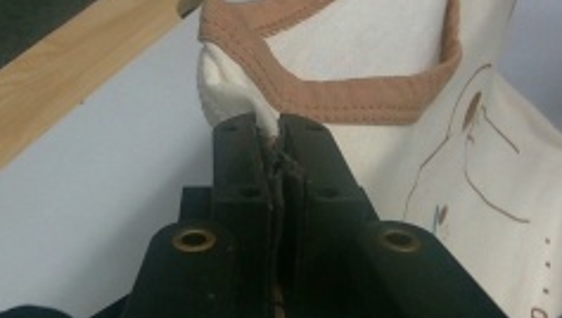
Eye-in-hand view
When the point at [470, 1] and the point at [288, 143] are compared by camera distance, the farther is the point at [470, 1].
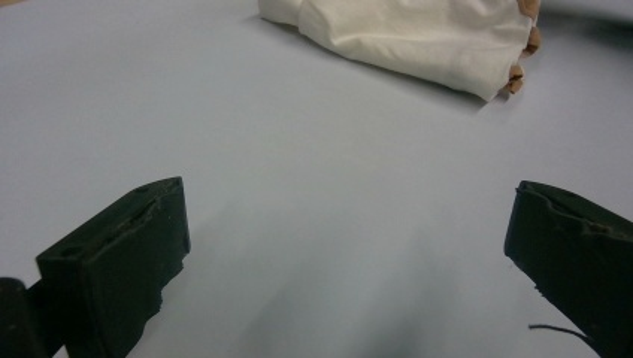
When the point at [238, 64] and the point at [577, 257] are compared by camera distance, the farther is the point at [238, 64].
